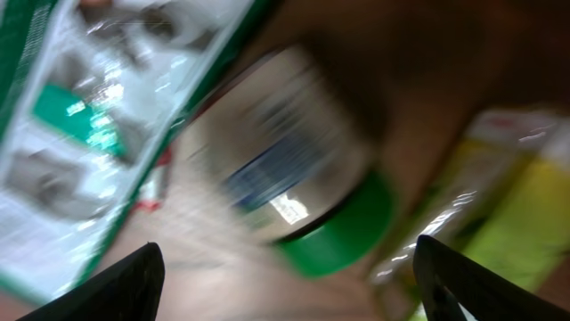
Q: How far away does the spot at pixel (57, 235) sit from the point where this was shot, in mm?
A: Estimated at 158 mm.
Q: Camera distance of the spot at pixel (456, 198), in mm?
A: Around 148 mm.
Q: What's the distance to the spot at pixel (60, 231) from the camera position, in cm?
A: 15.7 cm.
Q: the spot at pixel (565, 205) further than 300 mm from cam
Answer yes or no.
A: no
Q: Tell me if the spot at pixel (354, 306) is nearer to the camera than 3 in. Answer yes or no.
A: no
